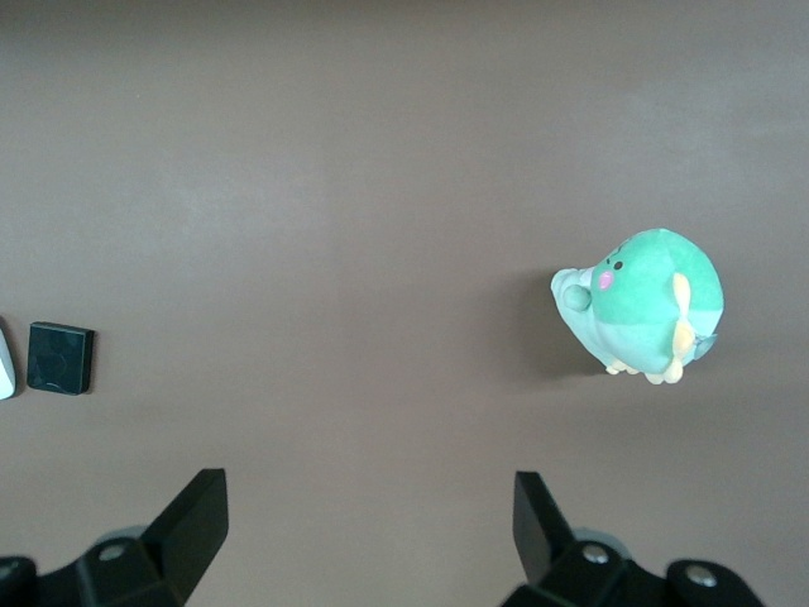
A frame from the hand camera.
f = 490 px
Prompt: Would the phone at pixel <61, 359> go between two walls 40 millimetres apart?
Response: no

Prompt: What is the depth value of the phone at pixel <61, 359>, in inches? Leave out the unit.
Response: 23.9

